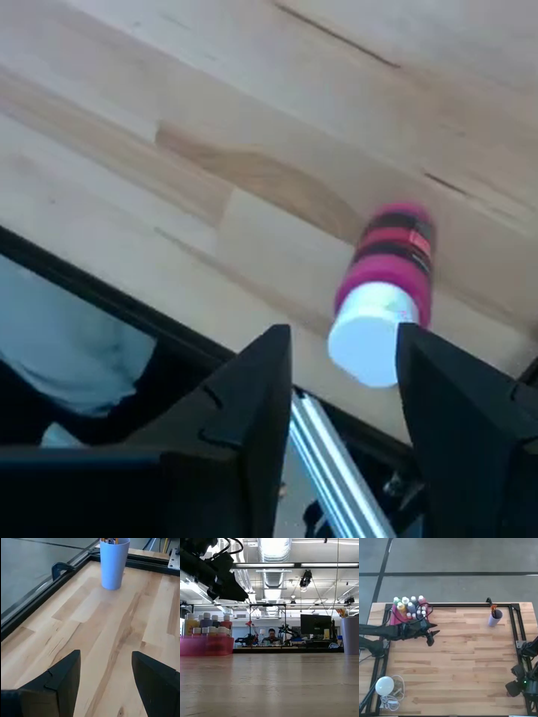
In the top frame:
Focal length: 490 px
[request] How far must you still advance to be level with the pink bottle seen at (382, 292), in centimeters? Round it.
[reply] About 5 cm.
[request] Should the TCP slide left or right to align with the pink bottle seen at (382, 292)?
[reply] Right.
